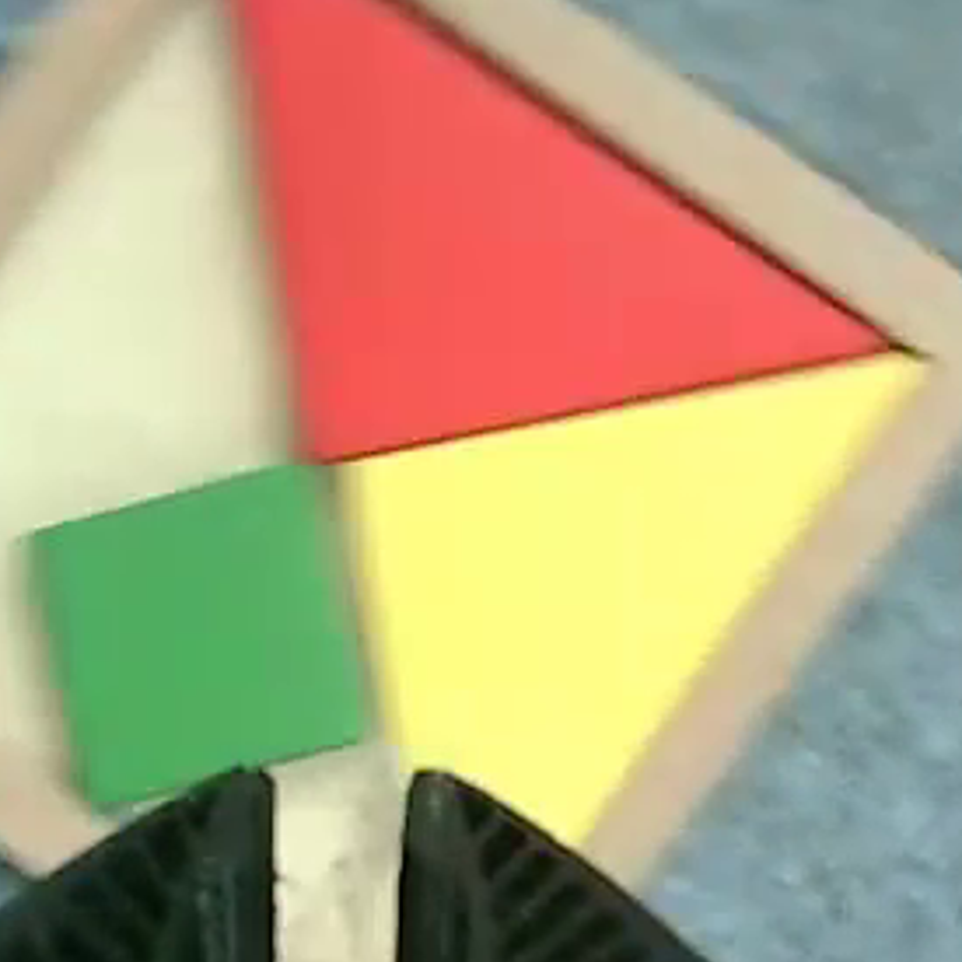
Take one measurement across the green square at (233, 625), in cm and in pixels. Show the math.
Actual size: about 3.7 cm
Edges: (50, 676), (353, 593)
Size in the image = sqrt((353 - 50)^2 + (676 - 593)^2) = 314 px
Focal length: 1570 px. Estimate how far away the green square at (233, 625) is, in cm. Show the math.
Depth = focal length * actual size / size in the image = 1570 * 3.7 / 314 = 18.5 cm
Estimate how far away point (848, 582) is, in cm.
18.5
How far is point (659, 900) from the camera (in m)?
0.196
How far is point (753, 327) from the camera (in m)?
0.185
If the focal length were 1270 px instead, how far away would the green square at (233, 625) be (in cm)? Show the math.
Depth = focal length * actual size / size in the image = 1270 * 3.7 / 314 = 15.0 cm
